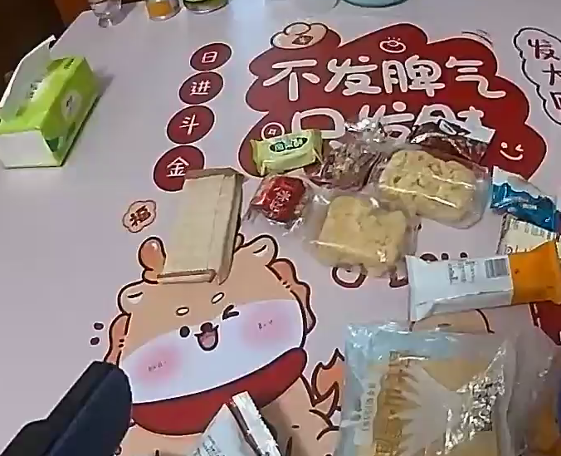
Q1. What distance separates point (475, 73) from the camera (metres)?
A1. 0.562 metres

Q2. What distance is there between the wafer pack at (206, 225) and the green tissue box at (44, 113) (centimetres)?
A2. 24.0 centimetres

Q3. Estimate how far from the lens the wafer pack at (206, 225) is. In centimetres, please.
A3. 45.6 centimetres

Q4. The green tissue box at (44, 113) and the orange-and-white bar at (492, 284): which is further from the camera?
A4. The green tissue box

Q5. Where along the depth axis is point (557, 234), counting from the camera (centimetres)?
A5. 39.4 centimetres

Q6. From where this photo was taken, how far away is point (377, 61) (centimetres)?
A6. 59.3 centimetres

